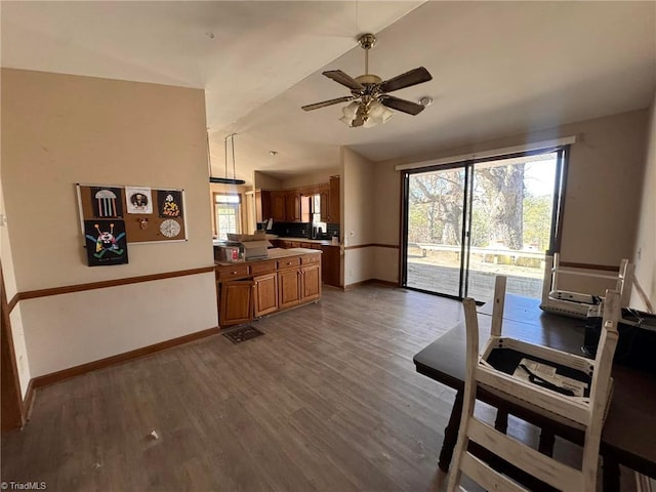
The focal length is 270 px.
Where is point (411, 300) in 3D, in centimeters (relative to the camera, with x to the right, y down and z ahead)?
(138, 91, 450)

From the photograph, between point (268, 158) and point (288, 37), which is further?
point (268, 158)

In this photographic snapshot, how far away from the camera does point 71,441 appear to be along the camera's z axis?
1768 millimetres

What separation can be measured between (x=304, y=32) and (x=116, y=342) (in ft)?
10.7

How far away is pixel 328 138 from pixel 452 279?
329 centimetres

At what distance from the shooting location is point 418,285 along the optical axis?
5148 millimetres

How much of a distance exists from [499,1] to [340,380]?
3144 millimetres

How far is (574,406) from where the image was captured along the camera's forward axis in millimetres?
841

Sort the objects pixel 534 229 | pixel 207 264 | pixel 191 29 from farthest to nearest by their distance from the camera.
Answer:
pixel 534 229
pixel 207 264
pixel 191 29

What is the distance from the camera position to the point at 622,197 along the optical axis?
305 cm

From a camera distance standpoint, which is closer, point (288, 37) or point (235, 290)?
point (288, 37)

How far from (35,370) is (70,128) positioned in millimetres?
2066

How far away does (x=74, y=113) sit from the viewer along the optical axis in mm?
2326

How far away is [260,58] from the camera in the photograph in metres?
2.46

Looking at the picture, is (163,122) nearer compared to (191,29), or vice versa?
(191,29)

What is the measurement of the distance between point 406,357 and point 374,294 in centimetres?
218

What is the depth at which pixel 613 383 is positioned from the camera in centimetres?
108

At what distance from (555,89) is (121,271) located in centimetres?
469

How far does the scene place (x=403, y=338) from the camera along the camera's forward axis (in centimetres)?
313

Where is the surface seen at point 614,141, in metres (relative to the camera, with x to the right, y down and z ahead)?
(3.23, -1.17, 3.06)

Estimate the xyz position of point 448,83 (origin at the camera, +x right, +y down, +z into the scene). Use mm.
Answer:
(1273, -1717, 2873)

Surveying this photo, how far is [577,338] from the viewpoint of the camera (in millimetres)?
1498

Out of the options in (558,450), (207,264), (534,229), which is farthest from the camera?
(534,229)
